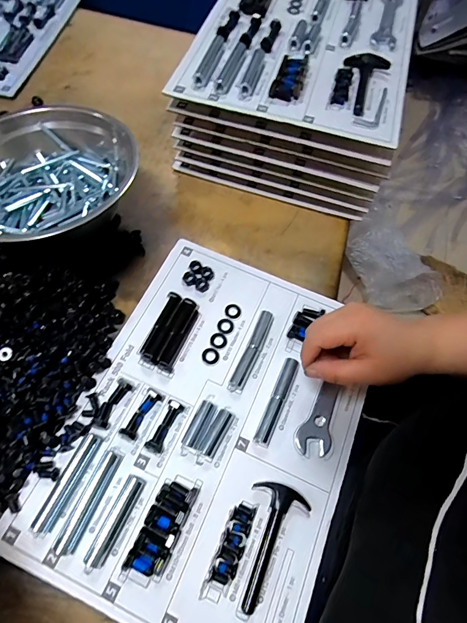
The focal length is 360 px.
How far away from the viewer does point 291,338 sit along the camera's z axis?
0.422 m

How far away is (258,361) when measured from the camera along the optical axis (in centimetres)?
41.1

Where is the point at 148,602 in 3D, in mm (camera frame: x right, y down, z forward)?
(-73, 249, 308)

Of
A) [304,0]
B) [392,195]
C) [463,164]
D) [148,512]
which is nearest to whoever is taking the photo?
[148,512]

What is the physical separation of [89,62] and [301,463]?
72.4cm

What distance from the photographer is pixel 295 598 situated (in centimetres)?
31.5

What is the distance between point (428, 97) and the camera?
1924 millimetres

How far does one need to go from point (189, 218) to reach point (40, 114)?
20.8 cm

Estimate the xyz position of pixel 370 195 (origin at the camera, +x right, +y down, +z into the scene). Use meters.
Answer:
(0.179, -0.151, 0.472)

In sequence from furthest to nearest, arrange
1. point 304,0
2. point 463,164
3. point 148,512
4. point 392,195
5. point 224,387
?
point 463,164, point 392,195, point 304,0, point 224,387, point 148,512

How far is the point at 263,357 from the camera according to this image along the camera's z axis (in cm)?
41.4

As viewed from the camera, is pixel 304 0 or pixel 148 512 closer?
pixel 148 512

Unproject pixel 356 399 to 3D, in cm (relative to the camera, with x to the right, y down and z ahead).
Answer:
(13.4, 9.6, 39.2)

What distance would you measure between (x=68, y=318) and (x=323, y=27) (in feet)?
1.710

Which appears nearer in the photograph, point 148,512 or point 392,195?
point 148,512

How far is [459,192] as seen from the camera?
1.572 meters

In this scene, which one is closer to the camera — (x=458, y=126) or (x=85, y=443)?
(x=85, y=443)

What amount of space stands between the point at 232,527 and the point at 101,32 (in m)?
0.825

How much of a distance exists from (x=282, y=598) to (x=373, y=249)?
1.171m

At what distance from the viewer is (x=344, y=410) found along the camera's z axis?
388 millimetres

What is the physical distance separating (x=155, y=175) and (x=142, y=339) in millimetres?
257

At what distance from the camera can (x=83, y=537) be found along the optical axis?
0.326 meters

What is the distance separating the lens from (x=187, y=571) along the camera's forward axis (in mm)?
321
